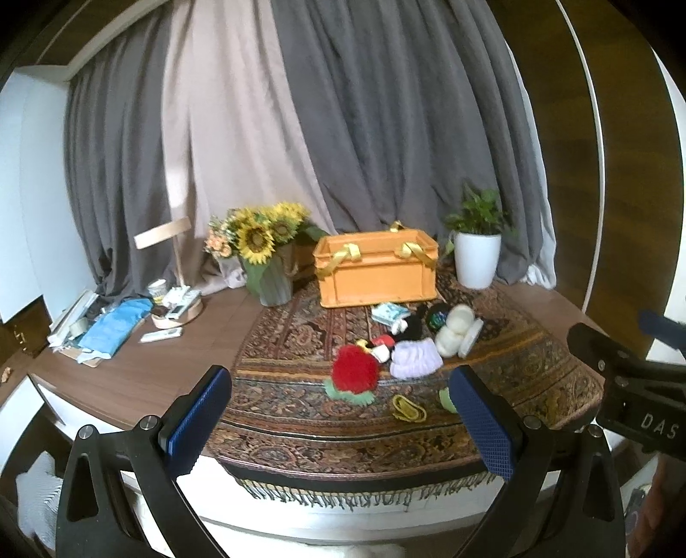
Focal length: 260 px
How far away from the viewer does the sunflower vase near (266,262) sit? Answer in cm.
58 cm

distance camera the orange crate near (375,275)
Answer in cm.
62 cm

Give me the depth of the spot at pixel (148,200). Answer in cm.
71 cm

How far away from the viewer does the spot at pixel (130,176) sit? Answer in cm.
63 cm

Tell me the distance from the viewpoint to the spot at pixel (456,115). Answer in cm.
56 cm

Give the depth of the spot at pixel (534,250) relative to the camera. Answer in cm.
61 cm

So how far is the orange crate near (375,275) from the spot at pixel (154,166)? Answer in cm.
82 cm

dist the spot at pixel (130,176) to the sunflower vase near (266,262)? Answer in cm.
65 cm

